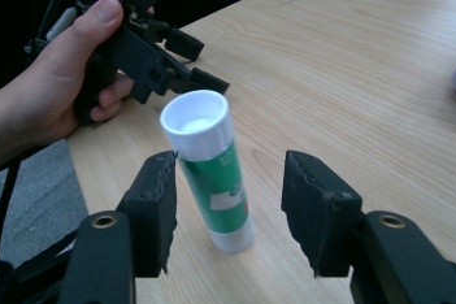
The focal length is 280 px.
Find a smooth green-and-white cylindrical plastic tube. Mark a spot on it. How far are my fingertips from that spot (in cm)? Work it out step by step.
Where the fingertips would meet: pixel (229, 172), depth ≈ 11.2 cm
Smooth green-and-white cylindrical plastic tube: pixel (195, 117), depth ≈ 11.1 cm
Ahead = object depth − fingertip depth = 11.1 − 11.2 = -0.1 cm
Right of the fingertips ≈ -1.3 cm
Down from the fingertips ≈ -2.1 cm
Total distance = √(ahead² + right² + down²) = √((-0.1)² + (-1.3)² + (-2.1)²) = 2.5 cm
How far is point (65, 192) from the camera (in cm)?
116.7
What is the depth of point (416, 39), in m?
0.263
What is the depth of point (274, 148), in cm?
21.0
